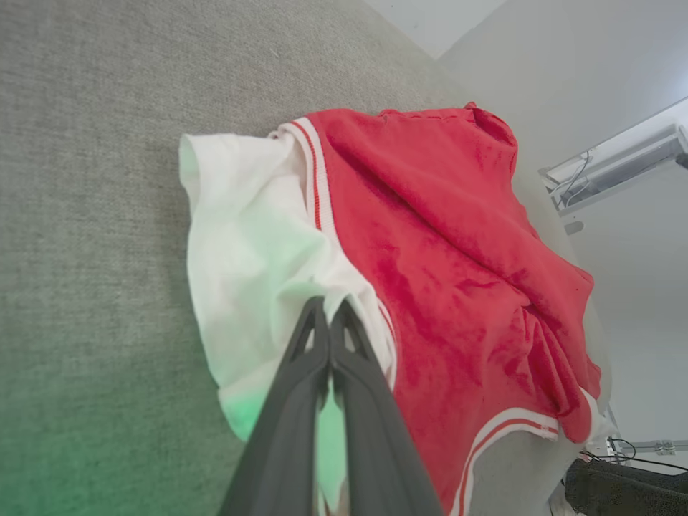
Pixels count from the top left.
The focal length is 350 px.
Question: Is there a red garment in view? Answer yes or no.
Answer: Yes.

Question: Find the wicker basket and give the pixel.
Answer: Not in this picture.

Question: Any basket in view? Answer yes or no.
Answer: No.

